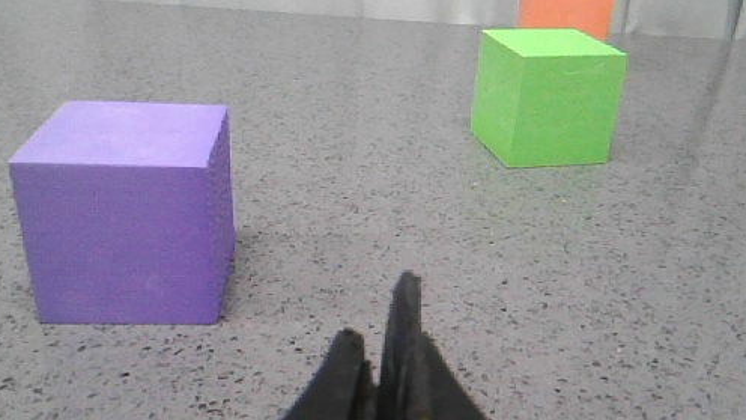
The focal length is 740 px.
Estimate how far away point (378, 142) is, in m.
0.427
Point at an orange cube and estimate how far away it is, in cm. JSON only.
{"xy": [551, 3], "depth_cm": 57.0}
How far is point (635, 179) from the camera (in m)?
0.398
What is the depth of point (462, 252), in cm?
31.4
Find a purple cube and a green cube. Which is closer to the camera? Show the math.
Purple cube: at (124, 190), depth ≈ 23.3 cm
Green cube: at (548, 82), depth ≈ 38.5 cm
Comparison: 23.3 < 38.5
Answer: purple cube
